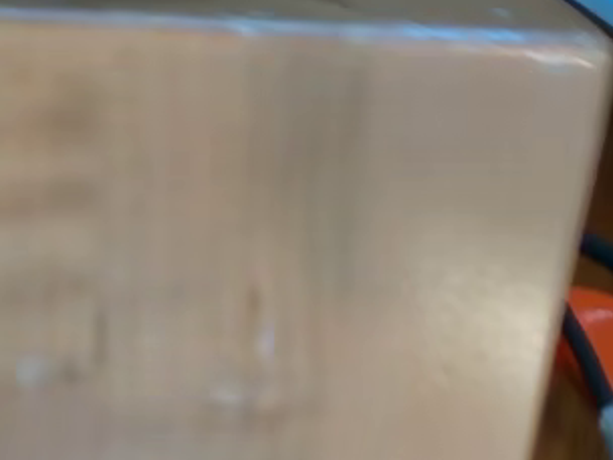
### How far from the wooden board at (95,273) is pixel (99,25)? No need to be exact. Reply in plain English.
About 2 inches.

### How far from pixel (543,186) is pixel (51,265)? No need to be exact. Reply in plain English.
About 4 inches.

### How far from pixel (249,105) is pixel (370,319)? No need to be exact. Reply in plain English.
About 2 inches.

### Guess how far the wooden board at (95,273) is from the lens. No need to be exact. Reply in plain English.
9 inches.

